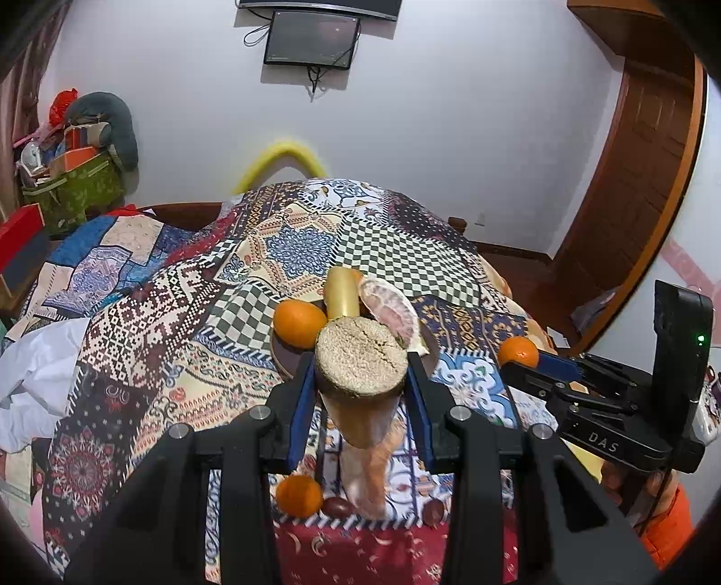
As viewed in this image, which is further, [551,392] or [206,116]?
[206,116]

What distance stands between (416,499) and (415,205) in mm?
645

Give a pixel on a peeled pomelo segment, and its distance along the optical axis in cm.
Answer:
(368,473), 19.5 cm

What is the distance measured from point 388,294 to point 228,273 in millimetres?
236

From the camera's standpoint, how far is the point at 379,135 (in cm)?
125.9

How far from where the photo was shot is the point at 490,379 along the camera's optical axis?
305 millimetres

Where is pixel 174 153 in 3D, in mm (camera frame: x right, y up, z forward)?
(-973, 719, 1081)

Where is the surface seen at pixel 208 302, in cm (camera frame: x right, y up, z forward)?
(-19.1, -1.2, 31.6)

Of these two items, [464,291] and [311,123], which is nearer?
[464,291]

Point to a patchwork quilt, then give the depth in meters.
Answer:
(293,242), 0.478 meters

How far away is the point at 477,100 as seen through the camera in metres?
1.151

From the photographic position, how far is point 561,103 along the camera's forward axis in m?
1.129

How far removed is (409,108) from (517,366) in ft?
4.633

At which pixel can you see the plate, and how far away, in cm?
(282, 355), 28.2 cm

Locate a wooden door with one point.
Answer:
(634,188)

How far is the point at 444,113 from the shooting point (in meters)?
1.202

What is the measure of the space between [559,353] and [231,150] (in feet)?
6.666

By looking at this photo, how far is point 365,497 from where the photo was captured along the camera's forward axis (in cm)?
17.9

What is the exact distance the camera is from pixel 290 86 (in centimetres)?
101.4

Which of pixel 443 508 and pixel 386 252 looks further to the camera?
pixel 386 252

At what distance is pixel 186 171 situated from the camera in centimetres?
116.8

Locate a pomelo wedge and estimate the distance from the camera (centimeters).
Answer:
[391, 310], 33.1 centimeters
